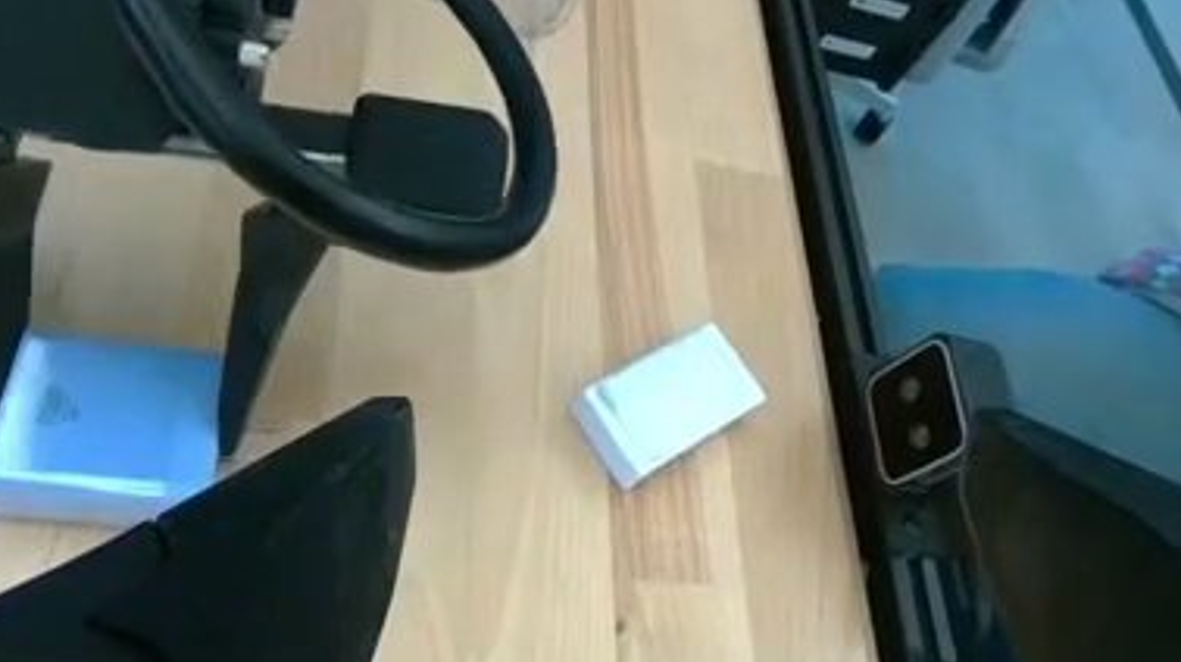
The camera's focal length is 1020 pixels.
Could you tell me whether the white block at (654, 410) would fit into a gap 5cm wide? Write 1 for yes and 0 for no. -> 1
